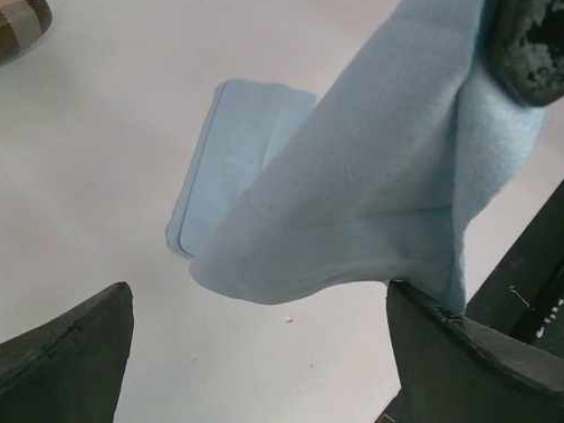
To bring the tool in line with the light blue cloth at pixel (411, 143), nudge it right.
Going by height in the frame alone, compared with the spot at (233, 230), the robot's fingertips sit lower.
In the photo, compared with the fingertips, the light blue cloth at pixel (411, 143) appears higher.
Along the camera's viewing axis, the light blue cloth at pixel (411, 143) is 4 inches out.
